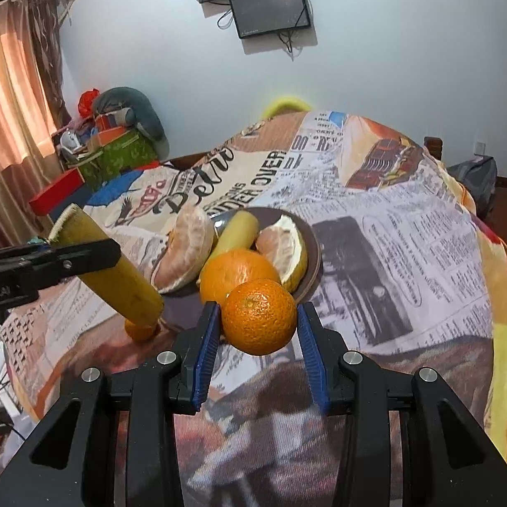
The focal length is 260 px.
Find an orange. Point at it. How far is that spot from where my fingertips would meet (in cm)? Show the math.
Where the fingertips would meet: pixel (258, 318), depth ≈ 12.9 cm
Orange: pixel (237, 273), depth ≈ 19.0 cm
Ahead = object depth - fingertip depth = 19.0 - 12.9 = 6.1 cm
Right of the fingertips ≈ -1.5 cm
Down from the fingertips ≈ -1.8 cm
Distance = √(ahead² + right² + down²) = √(6.1² + (-1.5)² + (-1.8)²) = 6.5 cm
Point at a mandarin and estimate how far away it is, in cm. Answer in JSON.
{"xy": [259, 317], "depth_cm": 10.6}
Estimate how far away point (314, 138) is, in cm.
55.7
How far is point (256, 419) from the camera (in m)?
0.16
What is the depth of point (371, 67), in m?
1.03
